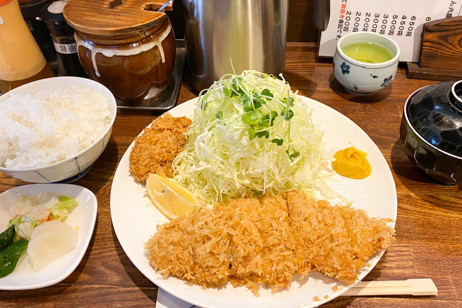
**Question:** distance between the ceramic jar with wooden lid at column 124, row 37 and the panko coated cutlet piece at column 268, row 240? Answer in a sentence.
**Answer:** They're about 26.4 centimeters apart.

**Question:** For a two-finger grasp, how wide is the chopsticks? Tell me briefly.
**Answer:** Just about 1.1 centimeters.

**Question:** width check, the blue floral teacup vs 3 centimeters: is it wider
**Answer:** yes

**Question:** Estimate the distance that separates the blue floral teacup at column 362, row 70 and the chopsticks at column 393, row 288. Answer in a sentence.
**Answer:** It's about 24.6 centimeters.

